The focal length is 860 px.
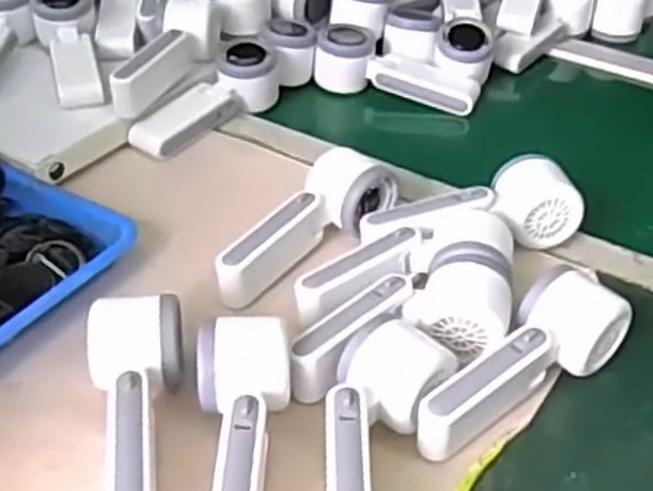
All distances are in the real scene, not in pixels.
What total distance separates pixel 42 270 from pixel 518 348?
350 millimetres

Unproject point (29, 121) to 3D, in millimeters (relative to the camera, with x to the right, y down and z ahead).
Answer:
(-264, -111, 768)

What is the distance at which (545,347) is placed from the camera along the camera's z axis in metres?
0.53

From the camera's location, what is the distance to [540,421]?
0.54 metres

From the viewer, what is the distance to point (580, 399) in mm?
556

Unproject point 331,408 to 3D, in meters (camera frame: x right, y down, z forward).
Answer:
(0.003, 0.091, 0.482)

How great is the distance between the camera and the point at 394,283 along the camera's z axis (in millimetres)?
572

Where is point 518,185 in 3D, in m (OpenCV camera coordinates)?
(0.147, -0.046, 0.659)

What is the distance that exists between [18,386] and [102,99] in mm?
307

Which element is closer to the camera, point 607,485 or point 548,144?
point 607,485

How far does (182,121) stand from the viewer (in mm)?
799

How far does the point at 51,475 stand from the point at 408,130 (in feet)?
1.70

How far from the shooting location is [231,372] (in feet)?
1.66

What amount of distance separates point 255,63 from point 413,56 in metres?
0.17

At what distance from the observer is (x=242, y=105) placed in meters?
0.83

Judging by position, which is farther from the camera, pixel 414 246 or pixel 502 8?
pixel 502 8

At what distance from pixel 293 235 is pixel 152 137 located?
0.22 metres

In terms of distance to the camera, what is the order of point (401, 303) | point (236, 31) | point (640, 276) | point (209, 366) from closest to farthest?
1. point (209, 366)
2. point (401, 303)
3. point (640, 276)
4. point (236, 31)

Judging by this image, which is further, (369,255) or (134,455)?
(369,255)

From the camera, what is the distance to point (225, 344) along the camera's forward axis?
1.675ft

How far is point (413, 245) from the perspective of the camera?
2.034ft

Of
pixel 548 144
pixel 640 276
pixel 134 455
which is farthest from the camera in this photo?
pixel 548 144

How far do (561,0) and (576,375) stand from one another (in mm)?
566
